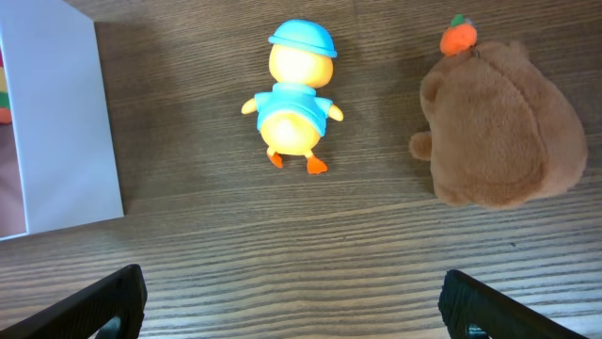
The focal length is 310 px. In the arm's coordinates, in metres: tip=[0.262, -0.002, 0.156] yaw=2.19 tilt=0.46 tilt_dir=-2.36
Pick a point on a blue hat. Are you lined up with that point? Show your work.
Blue hat: at (302, 34)
Where the gripper would land: (314, 215)
Error right in the image ~ -0.008 m
Error up in the image ~ 0.137 m
Image right, in the arm's axes = (cos(yaw), sin(yaw)) = (cos(2.19), sin(2.19)) = (-0.580, 0.814)
Image up, in the arm's axes = (-sin(yaw), cos(yaw)) = (-0.814, -0.580)
Move = error right * image right + error up * image up = -0.008 * (-0.580, 0.814) + 0.137 * (-0.814, -0.580) = (-0.107, -0.086) m
New position = tip + move = (0.262, -0.002) + (-0.107, -0.086) = (0.155, -0.088) m
Distance to move = sqrt((-0.107)**2 + (-0.086)**2) = 0.137 m
Lined up (within 0.02 m)? 0.137 >= 0.02, so no
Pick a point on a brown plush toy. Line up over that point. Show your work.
Brown plush toy: at (502, 146)
Where the gripper would land: (314, 215)
Error right in the image ~ 0.110 m
Error up in the image ~ 0.051 m
Image right, in the arm's axes = (cos(yaw), sin(yaw)) = (cos(2.19), sin(2.19)) = (-0.580, 0.814)
Image up, in the arm's axes = (-sin(yaw), cos(yaw)) = (-0.814, -0.580)
Move = error right * image right + error up * image up = 0.110 * (-0.580, 0.814) + 0.051 * (-0.814, -0.580) = (-0.105, 0.060) m
New position = tip + move = (0.262, -0.002) + (-0.105, 0.060) = (0.157, 0.058) m
Distance to move = sqrt((-0.105)**2 + 0.060**2) = 0.121 m
Lined up before moving (within 0.02 m)? 0.121 >= 0.02, so no
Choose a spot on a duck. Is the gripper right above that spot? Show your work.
Duck: at (293, 111)
Where the gripper would land: (314, 215)
Error right in the image ~ -0.013 m
Error up in the image ~ 0.079 m
Image right, in the arm's axes = (cos(yaw), sin(yaw)) = (cos(2.19), sin(2.19)) = (-0.580, 0.814)
Image up, in the arm's axes = (-sin(yaw), cos(yaw)) = (-0.814, -0.580)
Move = error right * image right + error up * image up = -0.013 * (-0.580, 0.814) + 0.079 * (-0.814, -0.580) = (-0.057, -0.056) m
New position = tip + move = (0.262, -0.002) + (-0.057, -0.056) = (0.205, -0.058) m
Distance to move = sqrt((-0.057)**2 + (-0.056)**2) = 0.080 m
Lined up (within 0.02 m)? 0.080 >= 0.02, so no
